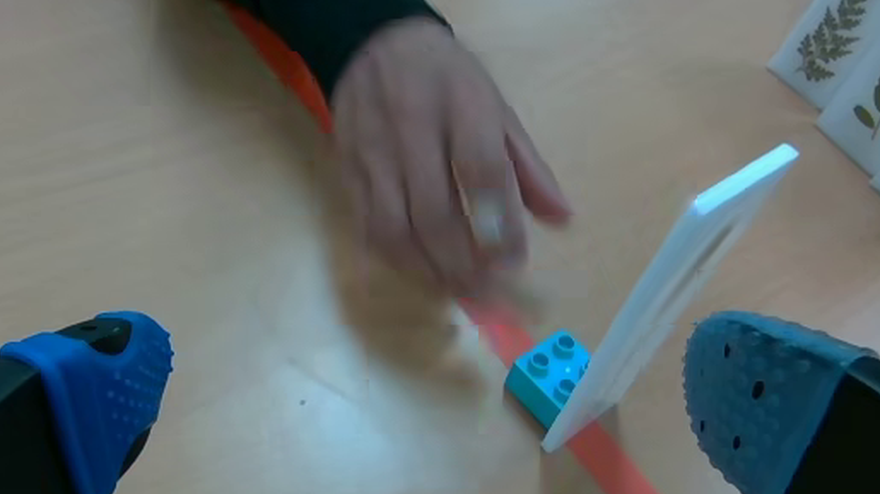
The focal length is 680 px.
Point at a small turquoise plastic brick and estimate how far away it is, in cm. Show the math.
Location: (549, 373)
Edges: (524, 408), (569, 335)
Span in the image = √((569 − 524)² + (408 − 335)²) = 86 px
Actual span ≈ 3.7 cm
Distance from the camera = focal length × actual span / span in the image = 680 × 3.7 / 86 = 29.3 cm
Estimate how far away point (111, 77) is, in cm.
38.8
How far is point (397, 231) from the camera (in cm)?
28.1
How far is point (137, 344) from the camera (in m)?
0.102
